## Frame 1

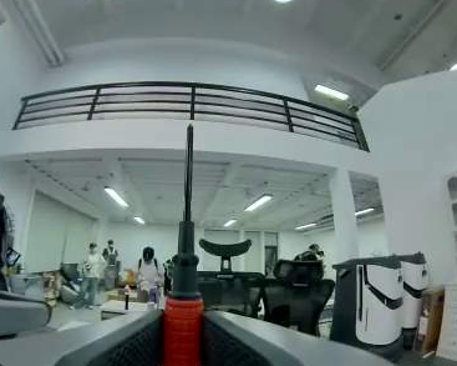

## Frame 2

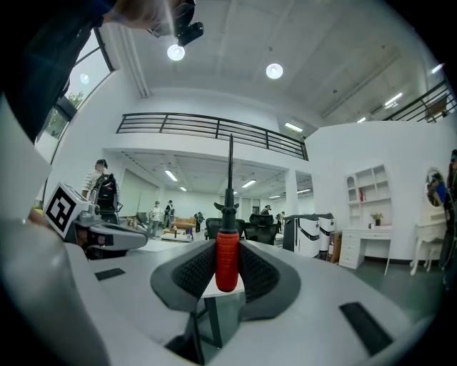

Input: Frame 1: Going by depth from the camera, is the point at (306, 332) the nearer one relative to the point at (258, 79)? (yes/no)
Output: Yes.
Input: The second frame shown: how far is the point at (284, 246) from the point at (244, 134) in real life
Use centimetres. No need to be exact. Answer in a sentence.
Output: From the point at (244, 134) to the point at (284, 246) it is 307 cm.
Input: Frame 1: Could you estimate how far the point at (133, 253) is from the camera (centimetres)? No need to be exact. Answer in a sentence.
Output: The point at (133, 253) is at a depth of 527 cm.
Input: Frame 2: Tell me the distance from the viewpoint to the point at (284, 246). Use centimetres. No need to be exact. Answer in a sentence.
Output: From the lens, the point at (284, 246) is about 205 cm away.
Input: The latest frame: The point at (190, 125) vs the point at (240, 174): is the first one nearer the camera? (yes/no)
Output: Yes.
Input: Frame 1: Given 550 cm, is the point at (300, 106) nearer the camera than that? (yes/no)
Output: Yes.
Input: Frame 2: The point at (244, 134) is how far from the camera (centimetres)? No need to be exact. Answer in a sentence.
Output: Measured from the camera, the point at (244, 134) is 295 cm away.
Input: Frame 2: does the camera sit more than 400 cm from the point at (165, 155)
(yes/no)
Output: No.
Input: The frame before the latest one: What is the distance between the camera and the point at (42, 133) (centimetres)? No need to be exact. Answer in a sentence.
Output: Seen from the camera, the point at (42, 133) lies at a depth of 189 cm.
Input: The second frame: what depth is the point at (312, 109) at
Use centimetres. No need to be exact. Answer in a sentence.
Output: By my estimate, the point at (312, 109) is 393 cm from the camera.
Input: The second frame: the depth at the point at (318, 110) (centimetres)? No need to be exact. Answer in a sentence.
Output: Looking through the camera, the point at (318, 110) is about 385 cm away.
